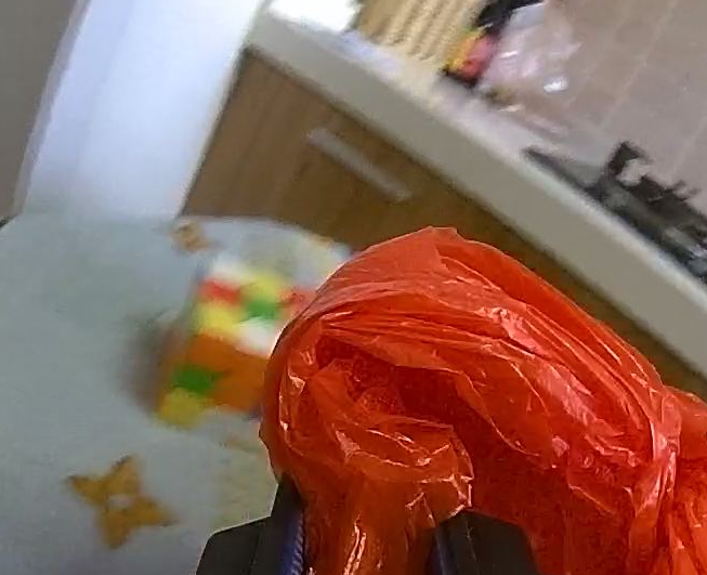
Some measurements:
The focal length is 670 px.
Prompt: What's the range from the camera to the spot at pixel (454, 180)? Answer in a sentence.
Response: That's 65.0cm.

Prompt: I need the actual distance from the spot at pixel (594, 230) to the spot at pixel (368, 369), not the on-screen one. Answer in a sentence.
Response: They're about 51.2cm apart.

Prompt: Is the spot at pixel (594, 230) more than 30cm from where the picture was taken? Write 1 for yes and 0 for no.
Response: 1

